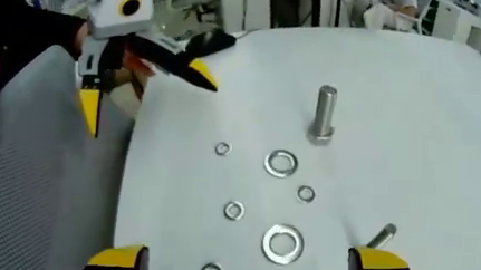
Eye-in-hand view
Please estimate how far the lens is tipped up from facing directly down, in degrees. 46°
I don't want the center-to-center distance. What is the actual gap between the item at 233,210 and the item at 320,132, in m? 0.111 m
